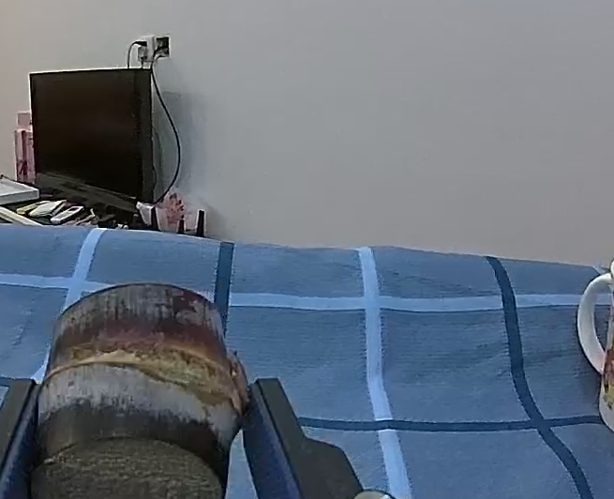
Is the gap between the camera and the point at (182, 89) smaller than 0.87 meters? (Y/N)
N

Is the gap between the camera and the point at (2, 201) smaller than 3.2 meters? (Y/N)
Y

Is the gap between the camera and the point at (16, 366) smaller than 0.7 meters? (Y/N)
Y

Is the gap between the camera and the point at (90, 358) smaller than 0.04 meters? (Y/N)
N

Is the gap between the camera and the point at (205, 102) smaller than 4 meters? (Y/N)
Y

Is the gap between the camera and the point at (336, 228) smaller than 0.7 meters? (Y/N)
N

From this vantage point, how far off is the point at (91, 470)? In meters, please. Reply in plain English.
From the viewpoint of this photo, the point at (91, 470) is 0.09 meters away.

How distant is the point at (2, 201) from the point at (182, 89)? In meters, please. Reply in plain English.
In the real scene, the point at (182, 89) and the point at (2, 201) are separated by 0.91 meters, point to point.

